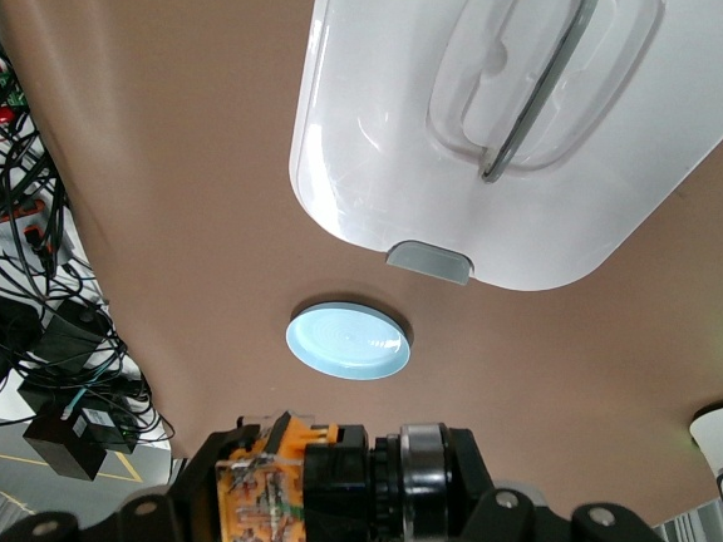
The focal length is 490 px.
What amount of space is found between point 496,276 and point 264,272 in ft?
1.19

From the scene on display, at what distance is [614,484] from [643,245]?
70.3 cm

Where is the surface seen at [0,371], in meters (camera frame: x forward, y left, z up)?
(0.840, 0.620, -0.174)

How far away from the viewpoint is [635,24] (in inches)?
9.16

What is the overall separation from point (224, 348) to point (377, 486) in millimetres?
720

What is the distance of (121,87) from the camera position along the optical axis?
0.47 metres

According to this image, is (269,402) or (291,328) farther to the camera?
(269,402)

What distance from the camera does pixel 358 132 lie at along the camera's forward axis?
0.30 metres

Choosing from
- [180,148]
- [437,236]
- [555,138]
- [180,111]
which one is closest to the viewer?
[555,138]

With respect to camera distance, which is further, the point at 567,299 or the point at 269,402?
the point at 269,402

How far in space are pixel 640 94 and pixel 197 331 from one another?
697 millimetres

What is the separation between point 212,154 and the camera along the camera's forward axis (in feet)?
1.70

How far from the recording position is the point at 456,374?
764 mm

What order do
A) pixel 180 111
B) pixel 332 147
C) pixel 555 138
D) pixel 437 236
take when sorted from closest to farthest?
1. pixel 555 138
2. pixel 332 147
3. pixel 437 236
4. pixel 180 111

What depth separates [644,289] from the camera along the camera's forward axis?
56.8cm

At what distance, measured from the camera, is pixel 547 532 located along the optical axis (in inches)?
4.12

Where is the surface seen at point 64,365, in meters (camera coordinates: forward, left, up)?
(0.889, 0.541, -0.173)

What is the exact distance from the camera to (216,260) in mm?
646

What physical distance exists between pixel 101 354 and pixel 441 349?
0.60 meters

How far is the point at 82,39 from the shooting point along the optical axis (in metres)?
0.44

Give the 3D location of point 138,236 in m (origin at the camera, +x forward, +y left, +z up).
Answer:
(0.631, 0.288, 0.045)

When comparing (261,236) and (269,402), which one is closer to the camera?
(261,236)

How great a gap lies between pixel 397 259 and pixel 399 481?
24.8 centimetres
